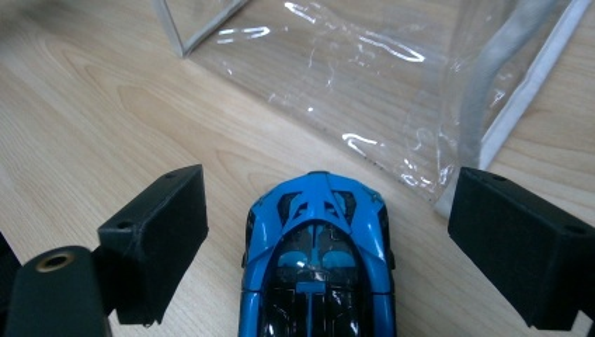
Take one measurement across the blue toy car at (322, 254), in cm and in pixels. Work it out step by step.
Real size ≈ 6.4 cm
Endpoints: (244, 254), (392, 254)
Size in pixels = 392 - 244 = 148 px
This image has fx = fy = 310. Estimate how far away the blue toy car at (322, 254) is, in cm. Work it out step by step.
Depth = focal length * real size / size in pixels = 310 * 6.4 / 148 = 13.4 cm
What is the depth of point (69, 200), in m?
0.203
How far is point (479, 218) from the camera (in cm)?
8.4
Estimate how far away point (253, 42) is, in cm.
25.8
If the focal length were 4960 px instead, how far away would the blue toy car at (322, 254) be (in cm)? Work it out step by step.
Depth = focal length * real size / size in pixels = 4960 * 6.4 / 148 = 214.5 cm
